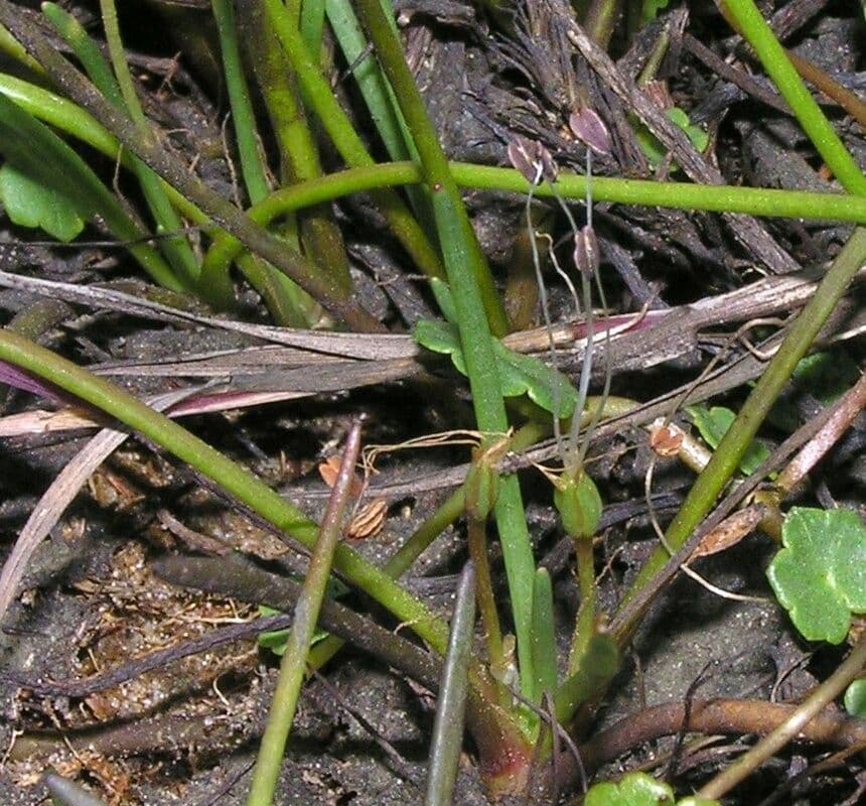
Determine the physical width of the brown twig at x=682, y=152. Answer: approx. 0.1 cm
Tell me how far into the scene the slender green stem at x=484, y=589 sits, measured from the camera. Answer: approx. 7.6 cm
